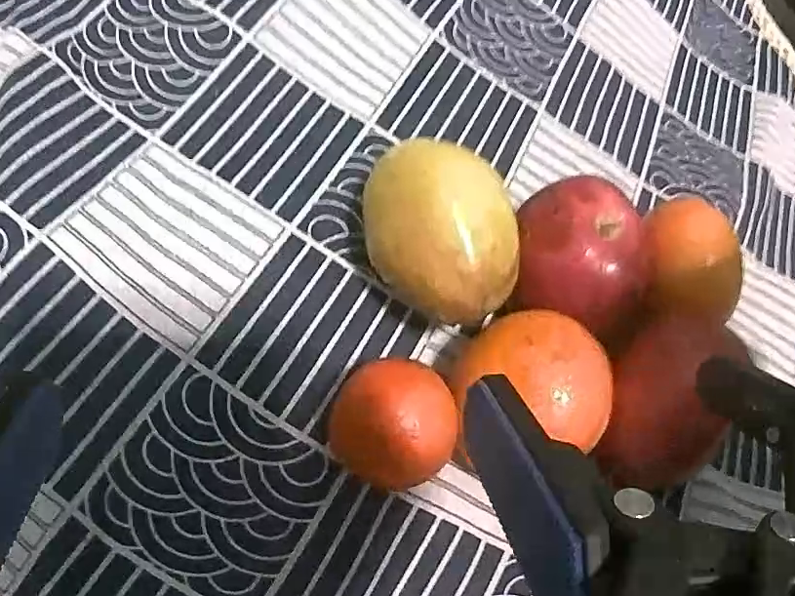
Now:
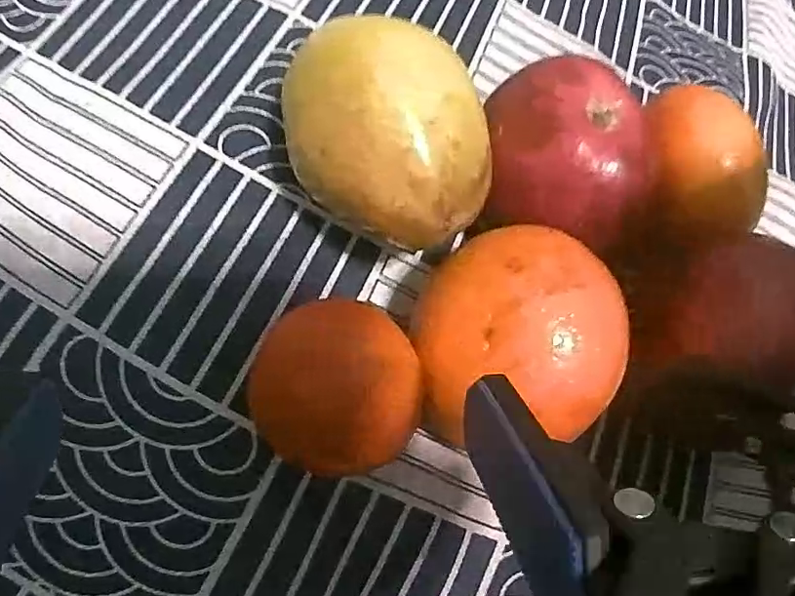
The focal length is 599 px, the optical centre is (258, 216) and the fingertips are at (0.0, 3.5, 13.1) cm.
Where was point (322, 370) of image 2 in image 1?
[381, 409]
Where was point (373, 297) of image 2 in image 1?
[421, 357]
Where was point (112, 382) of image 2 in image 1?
[221, 411]
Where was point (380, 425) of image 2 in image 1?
[423, 453]
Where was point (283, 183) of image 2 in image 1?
[357, 265]
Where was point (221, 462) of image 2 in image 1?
[301, 476]
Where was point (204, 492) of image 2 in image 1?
[286, 498]
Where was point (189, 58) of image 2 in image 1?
[286, 155]
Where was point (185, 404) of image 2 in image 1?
[276, 431]
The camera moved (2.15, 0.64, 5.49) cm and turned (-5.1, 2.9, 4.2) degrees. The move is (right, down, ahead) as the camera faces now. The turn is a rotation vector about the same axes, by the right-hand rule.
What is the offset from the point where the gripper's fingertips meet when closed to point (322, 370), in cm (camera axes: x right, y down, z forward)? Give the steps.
Match in image 1: (381, 409)
Lens distortion: too large to triangulate
Depth ≈ 13.6 cm
Right of the camera = (x - centre x) * depth / focal length = (322 - 258) * 13.6 / 599 = 1.5 cm
Down from the camera = (y - centre y) * depth / focal length = (370 - 216) * 13.6 / 599 = 3.5 cm
From the fingertips = (right, down, depth) - fingertips = (1.5, 3.5, 13.6) - (0.0, 3.5, 13.1) = (1.5, 0.0, 0.5) cm
Between the fingers? yes
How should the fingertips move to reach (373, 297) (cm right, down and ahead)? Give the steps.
Match in image 1: (421, 357)
Lens distortion: too large to triangulate
Depth ≈ 18.8 cm
Right of the camera = (x - centre x) * depth / focal length = (373 - 258) * 18.8 / 599 = 3.6 cm
Down from the camera = (y - centre y) * depth / focal length = (297 - 216) * 18.8 / 599 = 2.5 cm
From the fingertips = (right, down, depth) - fingertips = (3.6, 2.5, 18.8) - (0.0, 3.5, 13.1) = (3.6, -1.0, 5.7) cm
Between the fingers? no
